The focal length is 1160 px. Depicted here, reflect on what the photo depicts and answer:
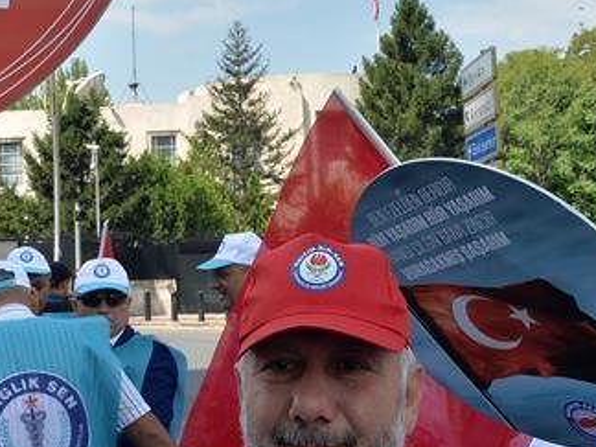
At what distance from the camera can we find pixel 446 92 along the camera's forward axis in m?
64.1

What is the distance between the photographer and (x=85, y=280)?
22.7 feet

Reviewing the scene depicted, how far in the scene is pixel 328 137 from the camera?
12.9 feet

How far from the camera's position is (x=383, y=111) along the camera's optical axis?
208ft

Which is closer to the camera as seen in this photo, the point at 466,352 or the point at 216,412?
the point at 466,352

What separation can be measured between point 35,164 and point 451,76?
23.3m

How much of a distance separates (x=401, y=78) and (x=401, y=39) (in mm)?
2457

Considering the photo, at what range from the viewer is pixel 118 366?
429cm

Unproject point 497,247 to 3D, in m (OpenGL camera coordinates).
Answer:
(0.39, -0.05, -2.34)

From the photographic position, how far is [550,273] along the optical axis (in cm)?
224

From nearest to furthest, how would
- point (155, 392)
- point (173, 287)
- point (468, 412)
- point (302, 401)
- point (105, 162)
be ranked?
point (302, 401), point (468, 412), point (155, 392), point (173, 287), point (105, 162)

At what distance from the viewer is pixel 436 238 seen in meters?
2.51

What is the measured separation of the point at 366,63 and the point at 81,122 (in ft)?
55.1

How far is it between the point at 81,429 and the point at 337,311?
2.39m

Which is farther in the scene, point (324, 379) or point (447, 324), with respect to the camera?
point (447, 324)

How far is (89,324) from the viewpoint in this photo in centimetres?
425

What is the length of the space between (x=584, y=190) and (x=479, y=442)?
184 ft

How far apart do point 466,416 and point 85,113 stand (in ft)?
182

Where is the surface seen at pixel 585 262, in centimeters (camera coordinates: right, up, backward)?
(52, -7, -217)

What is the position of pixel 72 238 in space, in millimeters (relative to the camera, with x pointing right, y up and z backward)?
(-9462, -630, -47918)

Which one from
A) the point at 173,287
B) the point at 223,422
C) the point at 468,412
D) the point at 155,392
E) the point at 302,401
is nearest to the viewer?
the point at 302,401

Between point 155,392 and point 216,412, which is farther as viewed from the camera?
point 155,392

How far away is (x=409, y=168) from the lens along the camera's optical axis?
2.44 meters
